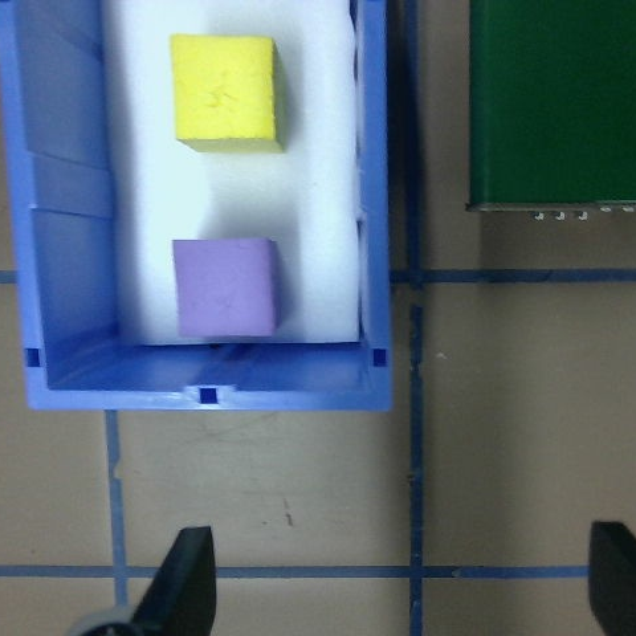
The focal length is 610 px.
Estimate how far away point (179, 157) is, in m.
0.426
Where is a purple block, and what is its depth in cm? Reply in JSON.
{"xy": [228, 286], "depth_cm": 37.8}
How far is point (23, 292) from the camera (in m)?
0.335
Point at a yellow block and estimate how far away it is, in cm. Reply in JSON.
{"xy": [225, 89], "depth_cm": 36.4}
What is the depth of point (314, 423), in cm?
48.1
